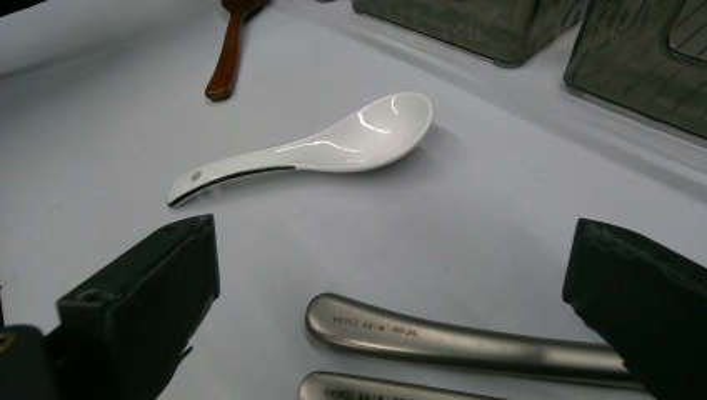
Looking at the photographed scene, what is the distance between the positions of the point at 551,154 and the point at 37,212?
0.854 ft

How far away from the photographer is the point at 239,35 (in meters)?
0.272

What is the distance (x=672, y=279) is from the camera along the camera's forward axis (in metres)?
0.064

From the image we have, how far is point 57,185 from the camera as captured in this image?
0.203 metres

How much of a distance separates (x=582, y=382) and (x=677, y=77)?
0.129 meters

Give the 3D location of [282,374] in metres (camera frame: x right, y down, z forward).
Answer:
(-0.023, 0.058, 0.121)

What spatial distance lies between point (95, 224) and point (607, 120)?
0.832 ft

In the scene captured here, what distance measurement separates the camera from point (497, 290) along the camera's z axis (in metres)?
0.127

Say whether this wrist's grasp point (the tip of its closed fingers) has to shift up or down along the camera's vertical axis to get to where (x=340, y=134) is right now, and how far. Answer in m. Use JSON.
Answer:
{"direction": "up", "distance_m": 0.041}

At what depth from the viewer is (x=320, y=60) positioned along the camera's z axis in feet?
0.794

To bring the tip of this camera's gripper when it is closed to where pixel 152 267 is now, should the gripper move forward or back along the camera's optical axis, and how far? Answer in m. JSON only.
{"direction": "back", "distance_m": 0.054}

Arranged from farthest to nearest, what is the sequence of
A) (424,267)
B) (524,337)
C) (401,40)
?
(401,40) > (424,267) > (524,337)

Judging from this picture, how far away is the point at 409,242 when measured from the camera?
0.145m

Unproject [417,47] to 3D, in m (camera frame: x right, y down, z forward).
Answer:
(0.042, -0.100, 0.234)

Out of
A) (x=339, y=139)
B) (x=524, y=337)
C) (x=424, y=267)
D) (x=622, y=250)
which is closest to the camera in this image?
(x=622, y=250)

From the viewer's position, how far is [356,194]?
0.542 ft

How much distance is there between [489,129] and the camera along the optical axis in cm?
17.8

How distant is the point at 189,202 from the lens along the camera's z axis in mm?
179

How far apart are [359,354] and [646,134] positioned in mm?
157

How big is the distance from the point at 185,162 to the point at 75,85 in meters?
0.159

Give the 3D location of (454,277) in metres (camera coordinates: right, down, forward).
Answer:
(0.038, 0.028, 0.133)

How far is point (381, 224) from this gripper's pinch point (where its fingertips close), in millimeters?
41

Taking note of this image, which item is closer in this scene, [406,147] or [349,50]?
[406,147]

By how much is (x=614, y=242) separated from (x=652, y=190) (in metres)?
0.093

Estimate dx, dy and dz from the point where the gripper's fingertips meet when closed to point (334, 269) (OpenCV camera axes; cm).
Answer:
(-1.6, 1.8, 3.1)

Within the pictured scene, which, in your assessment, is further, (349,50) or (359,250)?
(349,50)

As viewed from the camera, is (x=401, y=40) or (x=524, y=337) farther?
(x=401, y=40)
